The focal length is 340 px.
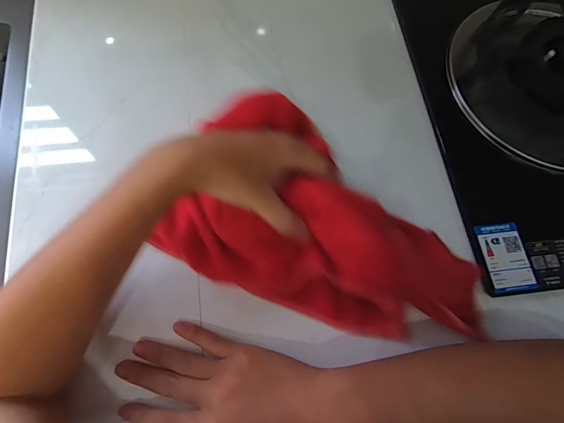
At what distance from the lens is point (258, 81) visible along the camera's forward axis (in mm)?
389

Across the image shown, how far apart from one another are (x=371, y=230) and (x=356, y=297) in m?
0.069

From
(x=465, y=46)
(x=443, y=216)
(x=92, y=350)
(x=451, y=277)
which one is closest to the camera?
(x=92, y=350)

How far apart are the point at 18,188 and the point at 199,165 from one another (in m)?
0.218

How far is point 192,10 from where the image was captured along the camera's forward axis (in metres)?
0.415

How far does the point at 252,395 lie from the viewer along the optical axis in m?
0.256

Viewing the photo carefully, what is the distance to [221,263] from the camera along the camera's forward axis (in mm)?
297

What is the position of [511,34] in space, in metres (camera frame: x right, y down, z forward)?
(0.265, -0.205, 0.420)

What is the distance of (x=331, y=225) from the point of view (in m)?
0.282

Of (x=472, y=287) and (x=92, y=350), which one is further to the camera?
(x=472, y=287)

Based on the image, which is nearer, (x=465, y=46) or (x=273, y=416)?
(x=273, y=416)

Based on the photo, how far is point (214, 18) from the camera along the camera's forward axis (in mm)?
413

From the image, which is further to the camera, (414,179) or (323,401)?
(414,179)

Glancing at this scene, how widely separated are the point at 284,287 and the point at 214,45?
0.292 m

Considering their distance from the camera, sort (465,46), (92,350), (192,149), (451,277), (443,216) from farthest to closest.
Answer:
(465,46) > (443,216) > (451,277) > (92,350) > (192,149)

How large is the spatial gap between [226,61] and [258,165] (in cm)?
19.6

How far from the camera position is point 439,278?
31.5cm

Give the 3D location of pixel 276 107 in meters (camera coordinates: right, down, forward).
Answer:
(-0.006, -0.102, 0.334)

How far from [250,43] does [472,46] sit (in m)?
0.260

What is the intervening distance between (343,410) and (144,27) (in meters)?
0.447

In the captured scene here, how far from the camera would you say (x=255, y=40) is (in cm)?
40.6

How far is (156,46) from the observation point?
1.288 ft

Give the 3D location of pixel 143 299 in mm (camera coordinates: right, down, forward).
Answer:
(-128, 81, 306)
